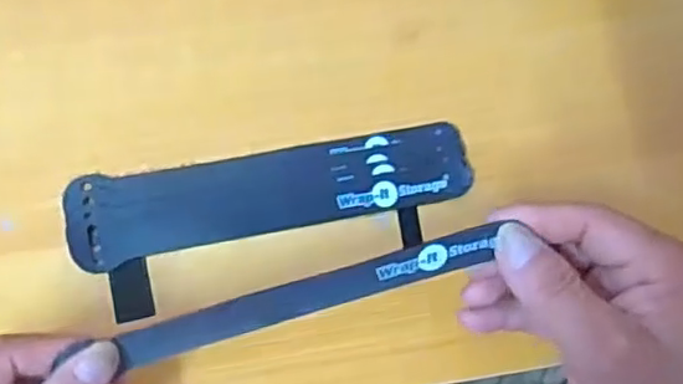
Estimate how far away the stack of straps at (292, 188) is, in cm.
37.0
